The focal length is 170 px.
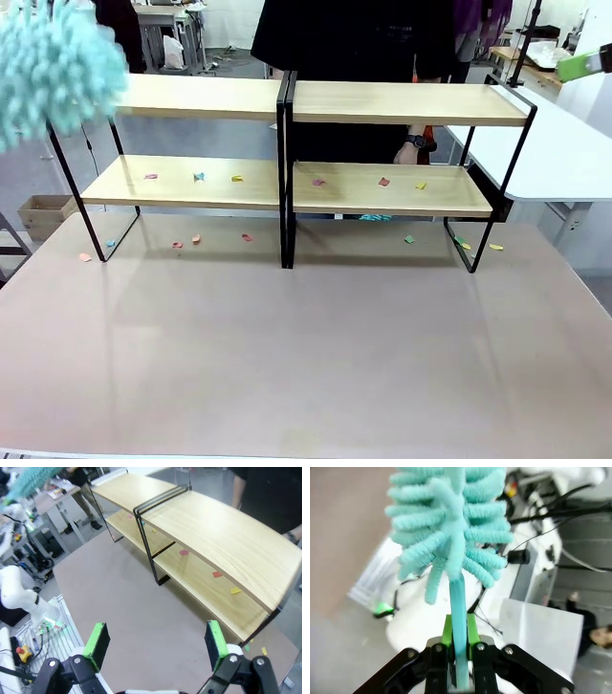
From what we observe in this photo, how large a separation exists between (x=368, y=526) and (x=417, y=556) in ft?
1.531

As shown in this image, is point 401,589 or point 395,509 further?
point 401,589

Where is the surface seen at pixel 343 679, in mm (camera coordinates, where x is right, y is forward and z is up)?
(-1057, 1083, -858)

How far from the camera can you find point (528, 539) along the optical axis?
0.989m

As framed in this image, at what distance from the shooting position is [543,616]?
1.832 feet

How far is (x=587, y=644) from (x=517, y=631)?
0.991 meters

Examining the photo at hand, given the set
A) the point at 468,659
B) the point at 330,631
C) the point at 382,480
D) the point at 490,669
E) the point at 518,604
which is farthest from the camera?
the point at 330,631

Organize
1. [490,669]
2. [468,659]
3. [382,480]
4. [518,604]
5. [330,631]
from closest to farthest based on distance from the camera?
[490,669]
[468,659]
[382,480]
[518,604]
[330,631]

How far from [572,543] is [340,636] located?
3582 millimetres

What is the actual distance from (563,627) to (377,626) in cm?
133.8

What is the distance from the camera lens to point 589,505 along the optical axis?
8.735 feet

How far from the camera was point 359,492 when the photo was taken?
0.412m

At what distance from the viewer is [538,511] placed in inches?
41.89

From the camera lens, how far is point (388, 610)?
0.621 metres

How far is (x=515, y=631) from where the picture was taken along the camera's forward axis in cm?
67.0

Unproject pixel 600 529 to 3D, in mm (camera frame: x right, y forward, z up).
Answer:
(2516, 2272, 959)

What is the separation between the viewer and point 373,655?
1.275m

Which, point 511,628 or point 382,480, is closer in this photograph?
point 382,480

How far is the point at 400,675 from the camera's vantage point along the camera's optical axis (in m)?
0.084

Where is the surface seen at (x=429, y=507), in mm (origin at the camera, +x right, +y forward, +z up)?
(-19, 93, 44)

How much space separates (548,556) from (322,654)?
197.8 centimetres

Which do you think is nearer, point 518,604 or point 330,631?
point 518,604

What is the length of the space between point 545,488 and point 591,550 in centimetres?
135.8
